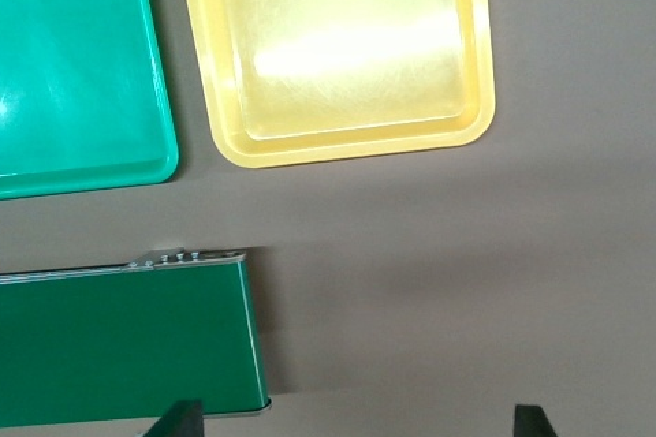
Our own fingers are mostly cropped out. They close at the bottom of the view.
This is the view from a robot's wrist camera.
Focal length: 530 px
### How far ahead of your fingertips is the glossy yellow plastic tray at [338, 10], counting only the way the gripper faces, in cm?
35.6 centimetres.

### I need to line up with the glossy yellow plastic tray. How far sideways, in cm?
Left by 4.2 centimetres.

